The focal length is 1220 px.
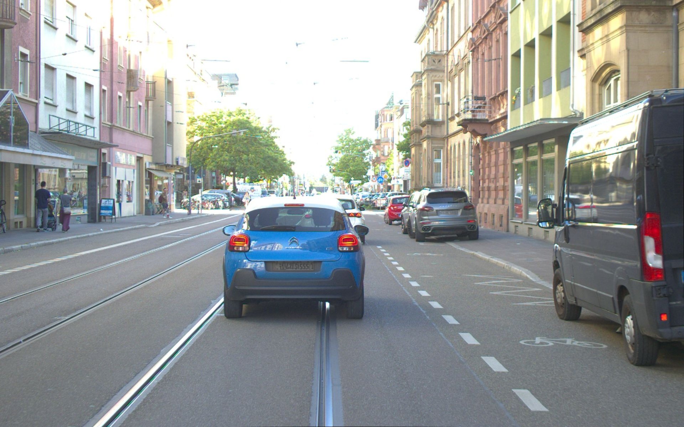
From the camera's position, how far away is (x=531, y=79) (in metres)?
41.0

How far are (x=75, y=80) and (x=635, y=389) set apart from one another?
44872 mm

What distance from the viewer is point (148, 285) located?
19965 millimetres

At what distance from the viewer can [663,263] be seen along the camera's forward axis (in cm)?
1047

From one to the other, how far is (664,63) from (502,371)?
14.0 metres

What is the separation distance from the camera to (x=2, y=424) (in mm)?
7962

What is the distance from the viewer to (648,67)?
76.4 feet

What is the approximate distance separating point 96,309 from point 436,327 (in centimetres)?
466

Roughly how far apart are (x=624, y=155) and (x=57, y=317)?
7.26 meters

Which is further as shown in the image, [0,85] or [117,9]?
[117,9]

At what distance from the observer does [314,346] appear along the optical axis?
12170 millimetres

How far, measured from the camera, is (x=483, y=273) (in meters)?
23.5

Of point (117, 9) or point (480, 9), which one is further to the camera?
point (117, 9)

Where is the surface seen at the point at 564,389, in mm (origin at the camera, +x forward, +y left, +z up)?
(9834, -1809, -1442)

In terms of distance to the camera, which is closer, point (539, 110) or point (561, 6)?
point (561, 6)

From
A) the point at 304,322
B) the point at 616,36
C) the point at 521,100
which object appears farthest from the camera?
the point at 521,100

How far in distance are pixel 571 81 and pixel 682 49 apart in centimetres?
1175

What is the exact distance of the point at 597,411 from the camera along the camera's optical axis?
8.87 metres

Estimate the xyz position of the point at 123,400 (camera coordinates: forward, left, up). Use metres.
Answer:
(9.06, 1.61, -1.41)

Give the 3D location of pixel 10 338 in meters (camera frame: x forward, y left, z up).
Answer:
(12.60, 3.40, -1.33)

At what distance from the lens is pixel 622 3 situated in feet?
78.0

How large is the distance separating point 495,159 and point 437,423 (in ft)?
147

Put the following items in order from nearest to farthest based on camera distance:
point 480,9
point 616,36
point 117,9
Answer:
1. point 616,36
2. point 480,9
3. point 117,9
